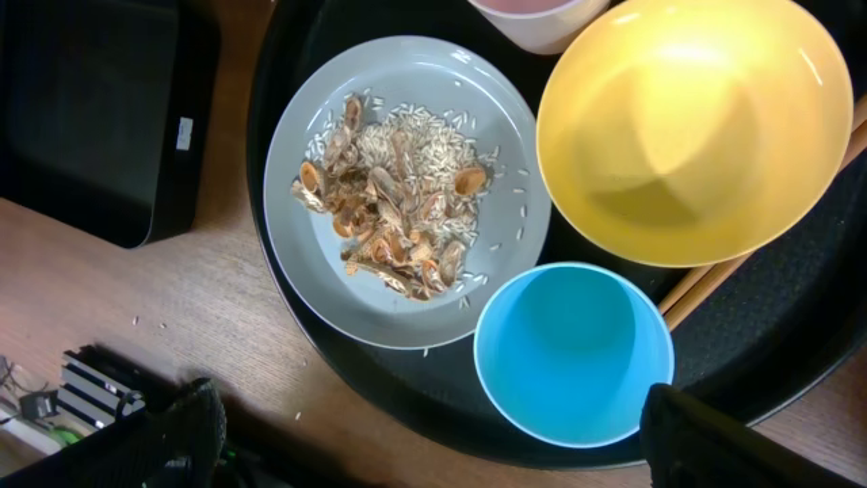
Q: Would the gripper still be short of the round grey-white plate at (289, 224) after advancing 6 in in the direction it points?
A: yes
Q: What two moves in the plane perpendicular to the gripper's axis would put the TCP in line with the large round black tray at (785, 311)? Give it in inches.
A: Aligning the claw with the large round black tray at (785, 311) in gripper coordinates takes 7.1 in right and 2.1 in down.
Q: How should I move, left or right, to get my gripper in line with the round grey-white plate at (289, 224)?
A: Left!
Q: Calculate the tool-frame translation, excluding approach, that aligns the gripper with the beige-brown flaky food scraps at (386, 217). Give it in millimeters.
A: It's 27 mm left and 26 mm down.
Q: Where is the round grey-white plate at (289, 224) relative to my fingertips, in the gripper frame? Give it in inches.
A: The gripper should go 3.8 in left, 1.7 in down and 8.1 in forward.
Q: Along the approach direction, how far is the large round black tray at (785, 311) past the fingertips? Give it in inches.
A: Looks like 4.6 in.
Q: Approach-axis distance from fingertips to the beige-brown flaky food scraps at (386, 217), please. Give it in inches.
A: It's 7.0 in.
